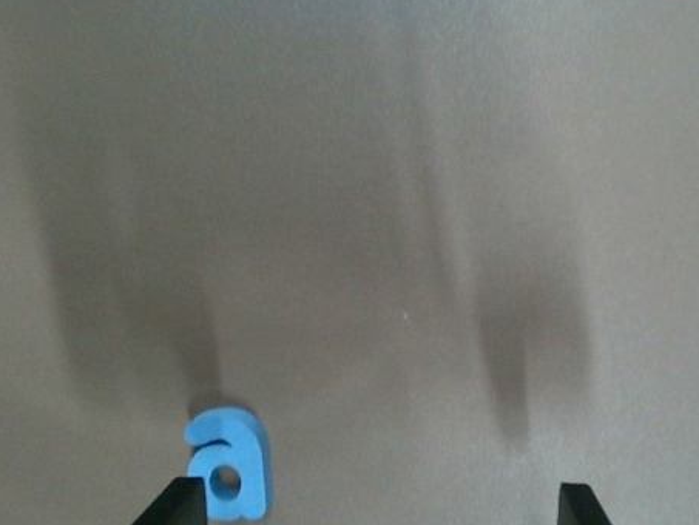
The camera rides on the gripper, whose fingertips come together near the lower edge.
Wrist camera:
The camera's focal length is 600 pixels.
State whether the small blue toy letter at (229, 440) appears left or right of the gripper. -> left
How far ahead of the fingertips, along the approach axis, is the small blue toy letter at (229, 440), in mm? -> 17 mm
